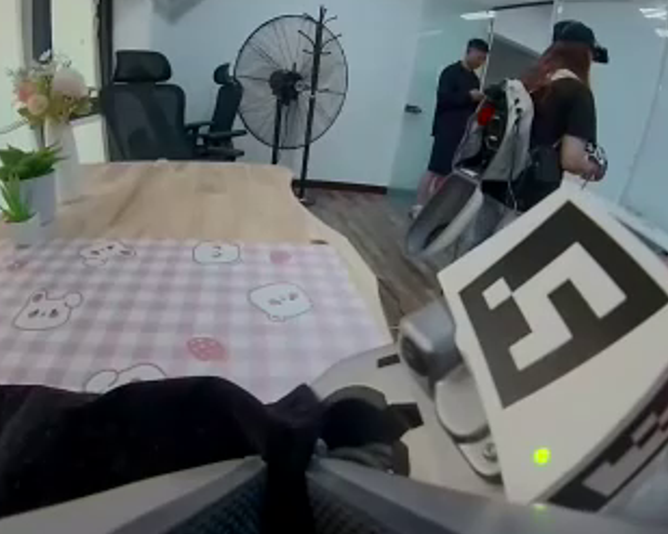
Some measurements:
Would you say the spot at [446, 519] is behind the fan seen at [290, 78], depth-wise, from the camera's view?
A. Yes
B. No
B
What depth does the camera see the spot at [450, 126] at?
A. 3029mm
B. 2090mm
A
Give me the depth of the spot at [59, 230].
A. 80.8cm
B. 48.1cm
B
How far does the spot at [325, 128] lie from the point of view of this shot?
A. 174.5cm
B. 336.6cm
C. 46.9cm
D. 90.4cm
B
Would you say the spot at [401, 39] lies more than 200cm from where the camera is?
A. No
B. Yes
B
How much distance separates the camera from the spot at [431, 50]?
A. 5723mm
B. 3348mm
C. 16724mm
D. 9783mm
B
